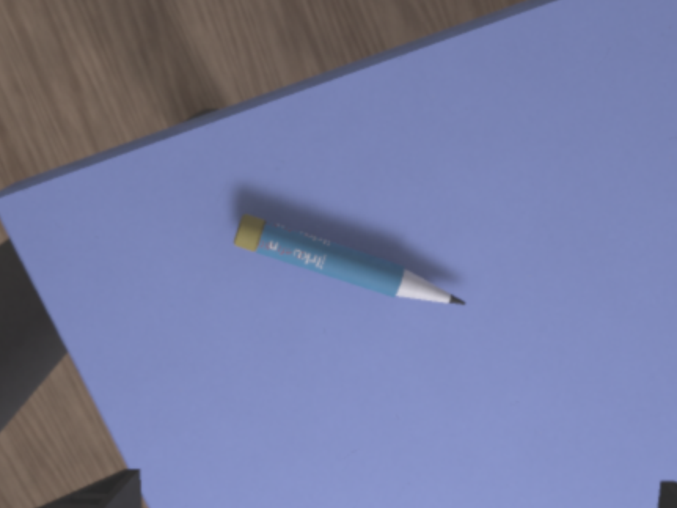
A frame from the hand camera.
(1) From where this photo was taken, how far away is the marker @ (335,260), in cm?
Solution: Close to 30.2 cm.
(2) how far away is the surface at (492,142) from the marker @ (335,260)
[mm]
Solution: Approximately 78 mm.
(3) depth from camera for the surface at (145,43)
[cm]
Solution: The camera is 120.0 cm from the surface at (145,43).
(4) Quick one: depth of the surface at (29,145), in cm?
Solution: 125.9 cm or so.
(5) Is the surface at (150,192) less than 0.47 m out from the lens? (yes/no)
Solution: Yes
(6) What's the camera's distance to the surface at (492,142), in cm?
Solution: Around 29.8 cm.
